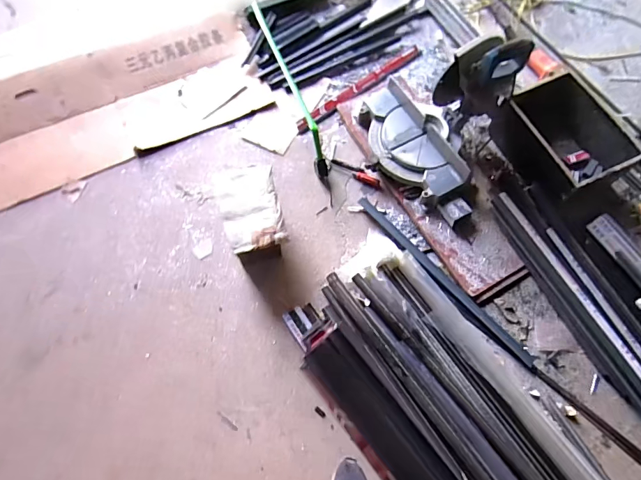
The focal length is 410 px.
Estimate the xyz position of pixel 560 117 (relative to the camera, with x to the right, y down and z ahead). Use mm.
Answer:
(852, -436, 1422)

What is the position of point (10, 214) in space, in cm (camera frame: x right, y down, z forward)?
(-103.8, -8.7, 140.6)

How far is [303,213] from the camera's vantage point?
142.9cm

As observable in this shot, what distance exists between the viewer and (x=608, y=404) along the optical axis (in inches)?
46.16

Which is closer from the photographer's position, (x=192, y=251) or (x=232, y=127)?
(x=192, y=251)

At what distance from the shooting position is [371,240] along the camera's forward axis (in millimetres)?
1310

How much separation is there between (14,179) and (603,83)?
2.204 m

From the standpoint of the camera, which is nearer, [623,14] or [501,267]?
[501,267]

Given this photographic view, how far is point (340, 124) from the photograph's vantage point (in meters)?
1.516

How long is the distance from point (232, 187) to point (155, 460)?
799 mm

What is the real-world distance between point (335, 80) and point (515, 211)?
2.702 feet

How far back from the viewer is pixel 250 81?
1599 millimetres

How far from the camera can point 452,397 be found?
1173 mm

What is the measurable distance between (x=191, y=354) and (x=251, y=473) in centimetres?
38.1

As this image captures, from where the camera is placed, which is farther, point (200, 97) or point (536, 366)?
point (200, 97)

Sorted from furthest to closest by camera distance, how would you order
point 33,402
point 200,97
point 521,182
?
point 200,97 → point 521,182 → point 33,402

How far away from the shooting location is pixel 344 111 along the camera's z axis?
152.4 cm

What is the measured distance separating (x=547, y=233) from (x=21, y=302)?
167.9cm

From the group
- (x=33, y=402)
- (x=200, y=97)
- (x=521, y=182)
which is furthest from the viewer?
(x=200, y=97)

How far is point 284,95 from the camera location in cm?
154.1

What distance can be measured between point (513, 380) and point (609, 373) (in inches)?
11.29

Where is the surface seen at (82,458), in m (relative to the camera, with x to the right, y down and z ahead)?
(-0.653, 0.601, 1.144)

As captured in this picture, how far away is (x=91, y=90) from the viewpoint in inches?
62.46
